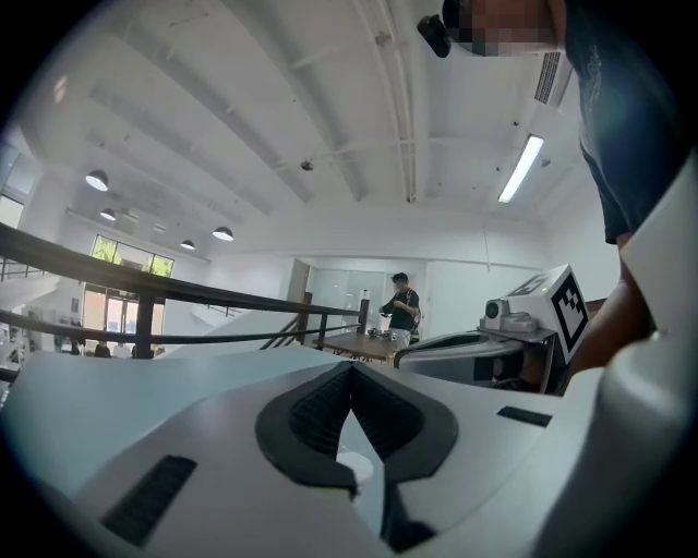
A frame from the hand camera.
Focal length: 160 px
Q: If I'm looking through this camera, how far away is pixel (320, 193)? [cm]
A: Roughly 387cm.
